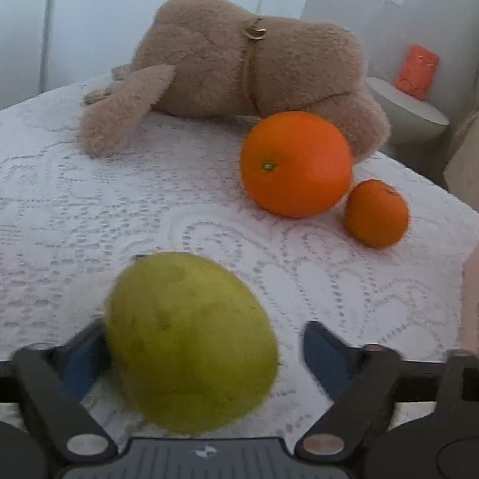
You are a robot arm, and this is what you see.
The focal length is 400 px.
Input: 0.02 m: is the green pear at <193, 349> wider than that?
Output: Yes.
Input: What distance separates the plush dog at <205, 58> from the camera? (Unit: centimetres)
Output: 27.5
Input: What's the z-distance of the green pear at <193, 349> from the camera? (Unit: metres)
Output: 0.099
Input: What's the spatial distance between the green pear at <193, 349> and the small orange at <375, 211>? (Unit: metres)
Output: 0.185
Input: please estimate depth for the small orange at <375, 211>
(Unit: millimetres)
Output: 240
